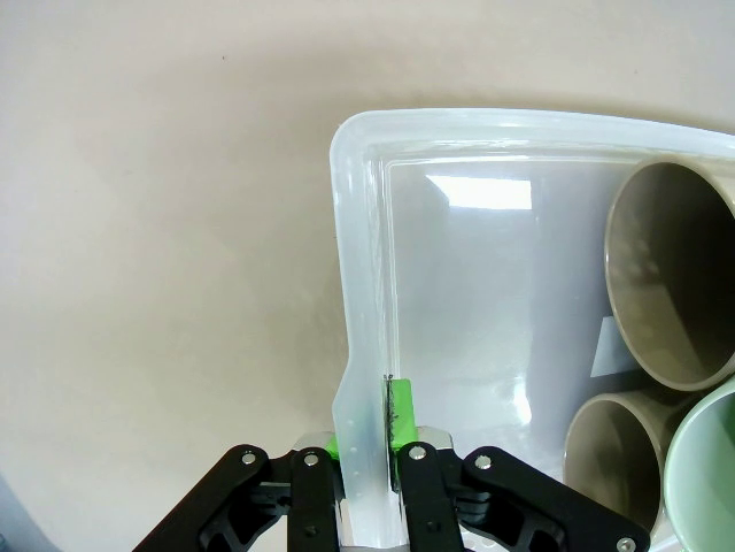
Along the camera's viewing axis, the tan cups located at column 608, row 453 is 6.6 in out.
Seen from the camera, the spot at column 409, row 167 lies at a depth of 6.0 in.
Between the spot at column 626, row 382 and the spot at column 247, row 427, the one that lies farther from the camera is the spot at column 247, row 427.
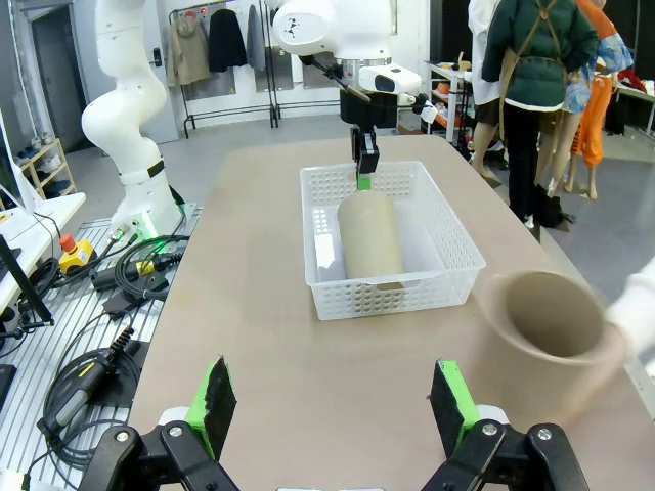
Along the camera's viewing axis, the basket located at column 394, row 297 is 16.9 in out.
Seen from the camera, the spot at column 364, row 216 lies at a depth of 19.1 in.
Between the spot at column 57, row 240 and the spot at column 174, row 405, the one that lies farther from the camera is the spot at column 57, row 240.
